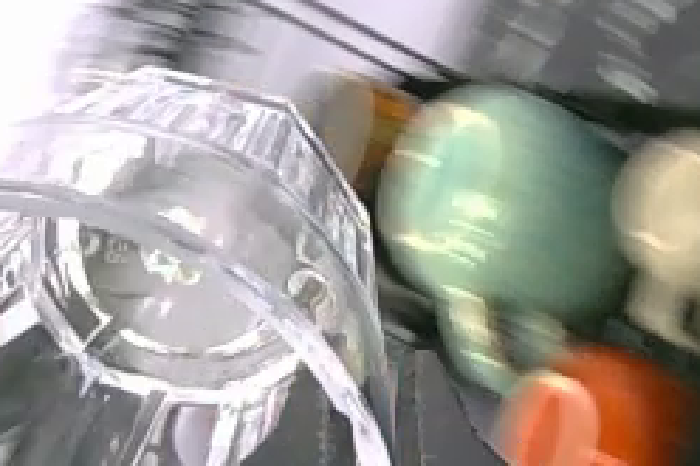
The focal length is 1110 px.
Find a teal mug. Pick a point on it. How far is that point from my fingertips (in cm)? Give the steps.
Where the fingertips would meet: pixel (379, 374), depth ~ 14.9 cm
Teal mug: pixel (498, 182), depth ~ 48.7 cm
Ahead = object depth - fingertip depth = 48.7 - 14.9 = 33.8 cm
Right of the fingertips ~ 4.8 cm
Down from the fingertips ~ -4.0 cm
Distance = sqrt(ahead**2 + right**2 + down**2) = sqrt(33.8**2 + 4.8**2 + (-4.0)**2) = 34.4 cm
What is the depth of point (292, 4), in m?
0.84
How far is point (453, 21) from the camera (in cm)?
87.0
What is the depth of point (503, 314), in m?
0.50
